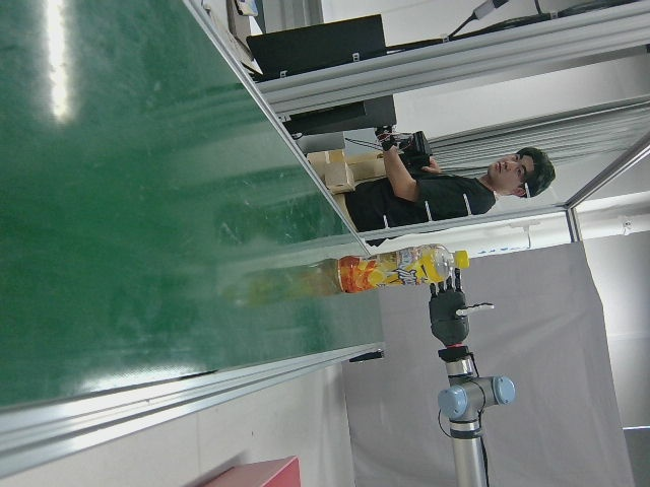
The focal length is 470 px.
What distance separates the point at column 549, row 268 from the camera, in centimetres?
163.9cm
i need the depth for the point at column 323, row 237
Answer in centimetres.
71.5cm
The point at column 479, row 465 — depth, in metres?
1.169m
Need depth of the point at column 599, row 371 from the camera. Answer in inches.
61.2in
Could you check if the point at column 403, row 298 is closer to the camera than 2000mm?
yes
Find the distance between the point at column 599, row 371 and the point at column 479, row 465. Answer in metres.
0.665m
